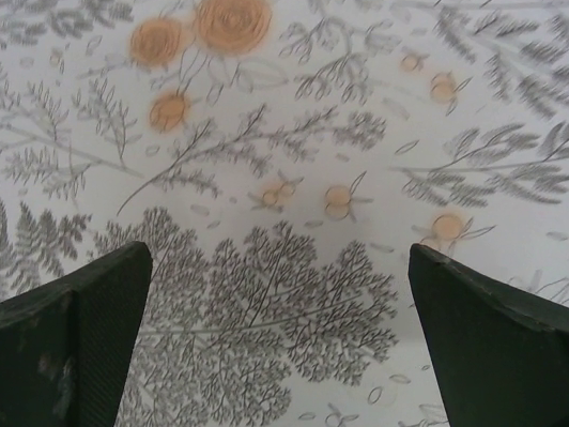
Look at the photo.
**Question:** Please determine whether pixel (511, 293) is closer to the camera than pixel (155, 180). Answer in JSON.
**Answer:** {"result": true}

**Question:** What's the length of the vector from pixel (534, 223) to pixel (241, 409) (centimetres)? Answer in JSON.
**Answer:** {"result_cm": 14.6}

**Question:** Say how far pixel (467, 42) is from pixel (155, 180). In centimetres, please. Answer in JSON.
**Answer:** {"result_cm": 15.8}

